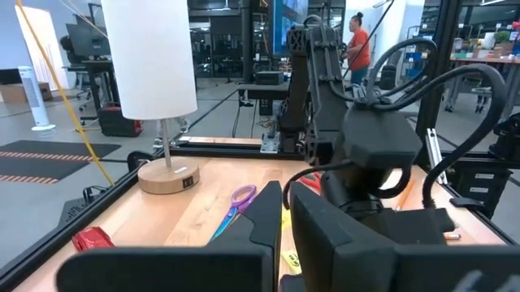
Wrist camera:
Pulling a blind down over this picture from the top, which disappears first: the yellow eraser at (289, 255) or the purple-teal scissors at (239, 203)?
the purple-teal scissors
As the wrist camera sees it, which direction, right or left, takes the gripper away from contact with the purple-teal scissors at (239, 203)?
right
